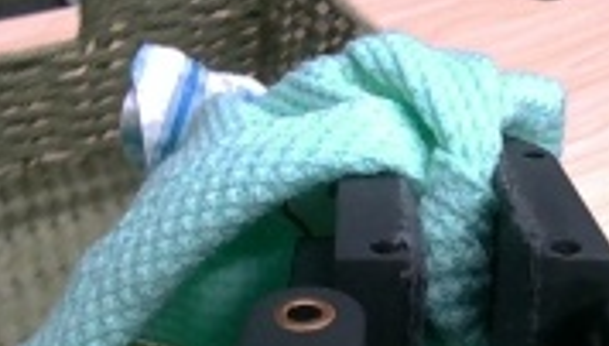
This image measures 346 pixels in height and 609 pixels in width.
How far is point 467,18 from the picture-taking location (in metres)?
0.531

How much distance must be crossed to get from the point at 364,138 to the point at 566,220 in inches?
1.12

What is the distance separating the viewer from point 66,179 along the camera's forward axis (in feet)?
1.215

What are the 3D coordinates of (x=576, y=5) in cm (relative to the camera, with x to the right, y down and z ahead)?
(21.6, -13.3, 56.7)

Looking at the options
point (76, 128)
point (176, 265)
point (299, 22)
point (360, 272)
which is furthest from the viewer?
point (76, 128)

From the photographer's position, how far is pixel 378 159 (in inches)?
3.79

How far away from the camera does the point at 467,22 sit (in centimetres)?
52.8

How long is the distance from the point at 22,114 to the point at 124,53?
0.176ft

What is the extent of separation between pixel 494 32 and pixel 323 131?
1.491 feet

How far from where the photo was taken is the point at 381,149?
0.097 m

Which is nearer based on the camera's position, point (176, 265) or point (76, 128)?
point (176, 265)

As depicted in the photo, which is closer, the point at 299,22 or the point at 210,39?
the point at 299,22

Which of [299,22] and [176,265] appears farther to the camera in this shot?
[299,22]

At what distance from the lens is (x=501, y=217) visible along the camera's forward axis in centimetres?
9.2

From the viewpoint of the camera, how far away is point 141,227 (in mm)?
100

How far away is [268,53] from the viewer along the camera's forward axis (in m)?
0.380

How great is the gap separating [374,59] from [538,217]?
41 mm

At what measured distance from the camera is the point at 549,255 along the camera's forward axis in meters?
0.076

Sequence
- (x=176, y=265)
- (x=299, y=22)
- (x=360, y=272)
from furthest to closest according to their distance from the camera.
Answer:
(x=299, y=22) → (x=176, y=265) → (x=360, y=272)

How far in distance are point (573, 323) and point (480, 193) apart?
0.024 meters

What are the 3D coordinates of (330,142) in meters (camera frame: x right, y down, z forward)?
(0.004, -0.004, 0.098)

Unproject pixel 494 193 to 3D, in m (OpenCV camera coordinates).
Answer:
(0.025, 0.003, 0.096)

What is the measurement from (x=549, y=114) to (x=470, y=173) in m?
0.032
